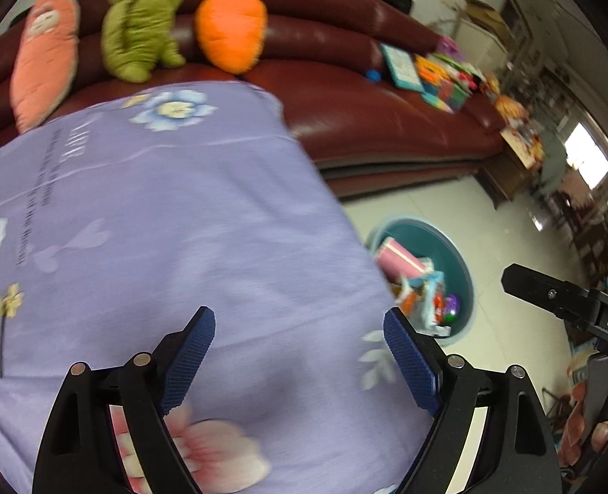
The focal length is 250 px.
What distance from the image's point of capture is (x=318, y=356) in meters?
0.19

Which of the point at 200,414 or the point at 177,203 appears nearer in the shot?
the point at 200,414

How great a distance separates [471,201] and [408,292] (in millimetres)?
1497

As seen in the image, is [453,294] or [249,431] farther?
[453,294]

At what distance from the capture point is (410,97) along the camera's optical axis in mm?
921

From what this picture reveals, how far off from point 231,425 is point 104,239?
0.20 metres

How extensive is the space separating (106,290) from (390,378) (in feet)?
0.87

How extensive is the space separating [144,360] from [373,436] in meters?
0.19

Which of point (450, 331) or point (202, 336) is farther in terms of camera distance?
point (450, 331)

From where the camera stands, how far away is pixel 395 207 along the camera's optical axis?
1.08m

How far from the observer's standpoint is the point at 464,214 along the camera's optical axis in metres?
1.26

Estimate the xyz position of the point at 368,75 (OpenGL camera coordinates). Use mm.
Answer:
(329, 863, -988)

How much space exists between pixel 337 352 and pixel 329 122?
0.53 meters

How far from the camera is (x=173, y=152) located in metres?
0.26

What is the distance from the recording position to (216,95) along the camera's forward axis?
359 mm

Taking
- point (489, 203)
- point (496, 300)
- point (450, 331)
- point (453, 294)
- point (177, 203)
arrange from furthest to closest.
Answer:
point (489, 203)
point (496, 300)
point (453, 294)
point (450, 331)
point (177, 203)

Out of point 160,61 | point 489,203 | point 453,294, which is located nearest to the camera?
point 453,294

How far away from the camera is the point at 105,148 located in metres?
0.24

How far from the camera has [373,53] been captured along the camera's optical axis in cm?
92.3

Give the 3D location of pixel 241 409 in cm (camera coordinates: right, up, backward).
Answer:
(-4.5, -12.0, -14.9)

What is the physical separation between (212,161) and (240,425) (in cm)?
27.3

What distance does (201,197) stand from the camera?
0.23m

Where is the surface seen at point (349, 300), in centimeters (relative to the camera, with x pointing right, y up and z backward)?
(4.2, -4.9, -22.2)
